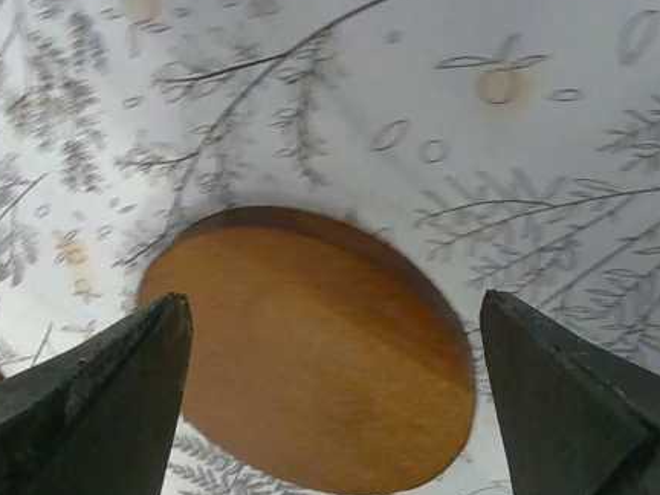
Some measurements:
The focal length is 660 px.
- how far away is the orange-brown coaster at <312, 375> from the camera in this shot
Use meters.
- It's 0.201 meters away.
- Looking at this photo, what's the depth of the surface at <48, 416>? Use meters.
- Depth: 0.081 meters.
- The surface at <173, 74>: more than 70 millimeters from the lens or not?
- Yes.
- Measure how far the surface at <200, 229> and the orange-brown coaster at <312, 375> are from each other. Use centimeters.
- roughly 5.5 centimeters
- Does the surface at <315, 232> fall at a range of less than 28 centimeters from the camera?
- Yes.
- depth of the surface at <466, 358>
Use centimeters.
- It's about 18.3 centimeters away.
